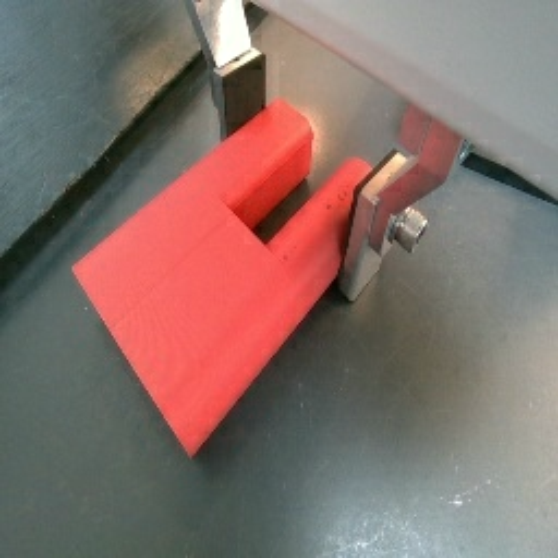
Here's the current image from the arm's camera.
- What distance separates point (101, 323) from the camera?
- The depth at point (101, 323) is 129 mm.
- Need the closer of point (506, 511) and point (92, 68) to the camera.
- Of point (92, 68) and point (506, 511), the one nearer the lens is point (506, 511).
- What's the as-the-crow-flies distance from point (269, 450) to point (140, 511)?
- The 3D distance between point (269, 450) and point (140, 511) comes to 41 mm.
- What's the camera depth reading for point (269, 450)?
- The estimated depth of point (269, 450) from the camera is 109 mm.
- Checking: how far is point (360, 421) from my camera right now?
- Looking through the camera, point (360, 421) is about 112 mm away.
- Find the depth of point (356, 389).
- Point (356, 389) appears at a camera distance of 118 mm.
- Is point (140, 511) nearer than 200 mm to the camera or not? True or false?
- true
